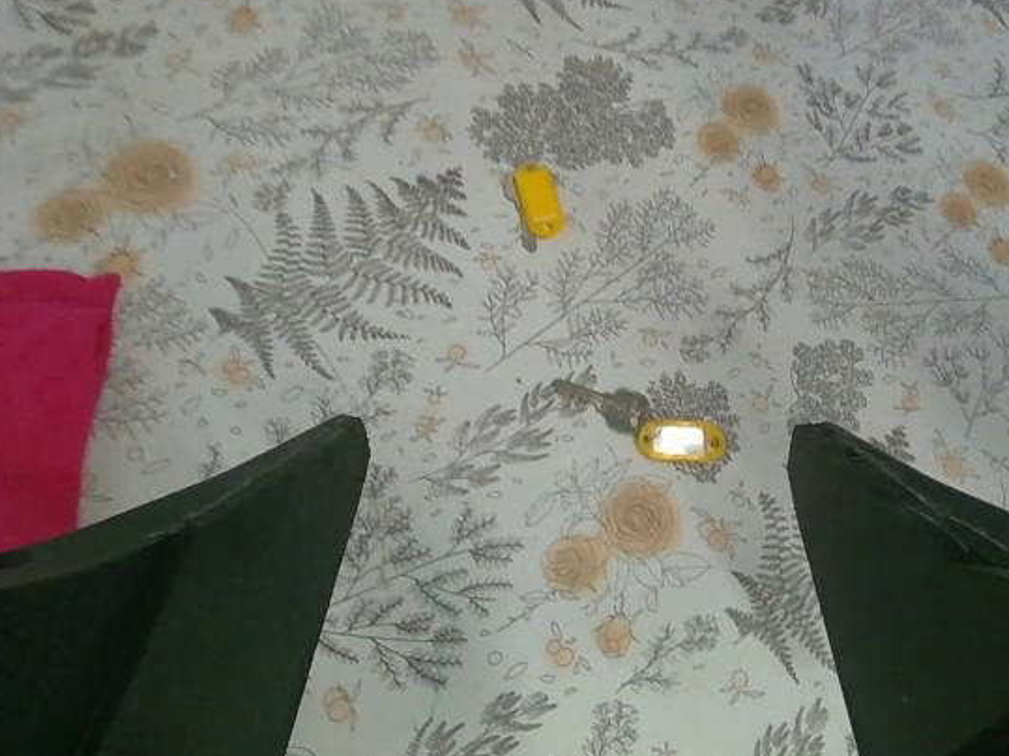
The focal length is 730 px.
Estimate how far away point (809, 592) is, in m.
0.38
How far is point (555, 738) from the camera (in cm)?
32.5
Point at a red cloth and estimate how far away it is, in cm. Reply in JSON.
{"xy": [49, 317], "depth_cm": 32.1}
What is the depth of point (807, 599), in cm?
37.4
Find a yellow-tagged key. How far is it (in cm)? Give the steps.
Position in the image: (665, 438)
Opposite edges: (637, 439), (725, 443)
Size in pixels = sqrt((725 - 637)**2 + (443 - 439)**2) = 88 px
Actual size ~ 4.9 cm
Depth = focal length * actual size / size in pixels = 730 * 4.9 / 88 = 40.6 cm
